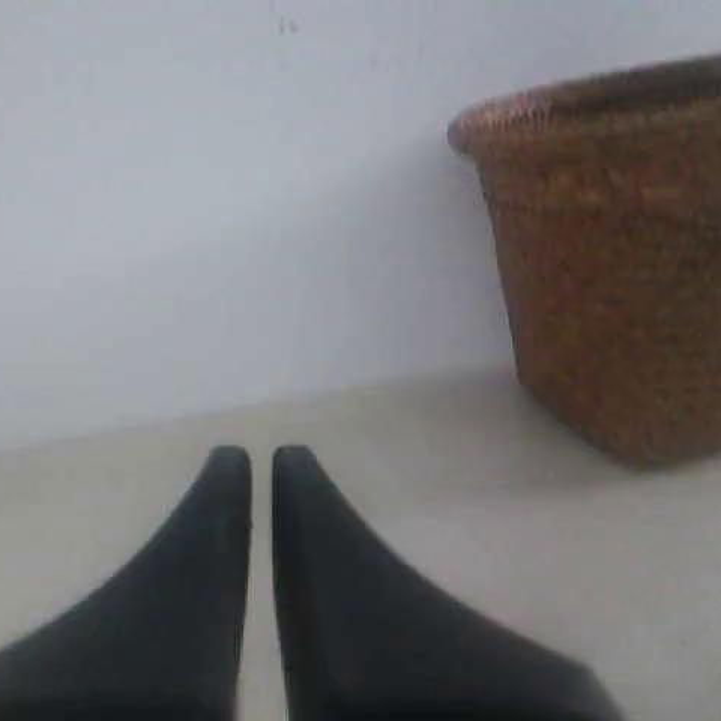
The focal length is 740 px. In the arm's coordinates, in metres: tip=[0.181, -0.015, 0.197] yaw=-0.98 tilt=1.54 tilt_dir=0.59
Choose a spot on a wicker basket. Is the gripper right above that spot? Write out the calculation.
Wicker basket: at (631, 271)
Going straight down, the gripper lands: below the image
Error right in the image ~ 0.212 m
Error up in the image ~ 0.342 m
Image right, in the arm's axes = (cos(yaw), sin(yaw)) = (cos(-0.98), sin(-0.98)) = (0.557, -0.830)
Image up, in the arm's axes = (-sin(yaw), cos(yaw)) = (0.830, 0.557)
Move = error right * image right + error up * image up = 0.212 * (0.557, -0.830) + 0.342 * (0.830, 0.557) = (0.402, 0.015) m
Target = tip + move = (0.181, -0.015) + (0.402, 0.015) = (0.583, 0.000) m
Distance to move = sqrt(0.402**2 + 0.015**2) = 0.402 m
Lined up (within 0.02 m)? 0.402 >= 0.02, so no
